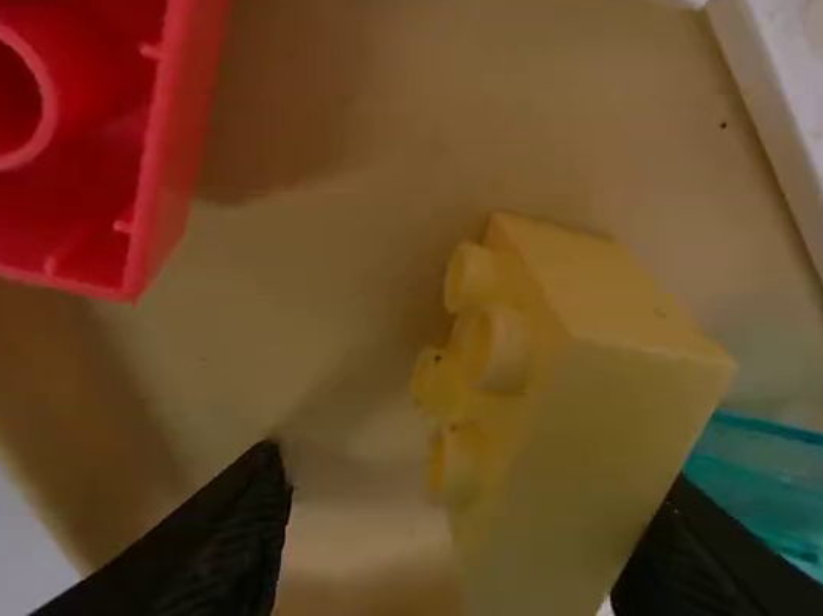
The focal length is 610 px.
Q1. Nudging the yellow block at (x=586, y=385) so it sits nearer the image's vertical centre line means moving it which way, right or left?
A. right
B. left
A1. B.

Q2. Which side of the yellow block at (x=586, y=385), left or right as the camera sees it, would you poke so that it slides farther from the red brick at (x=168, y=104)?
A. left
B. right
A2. A.

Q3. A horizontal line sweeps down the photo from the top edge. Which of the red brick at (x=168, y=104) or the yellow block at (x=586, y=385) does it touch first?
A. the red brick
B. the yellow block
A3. A.

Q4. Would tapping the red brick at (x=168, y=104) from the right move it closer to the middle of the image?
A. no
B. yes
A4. A.

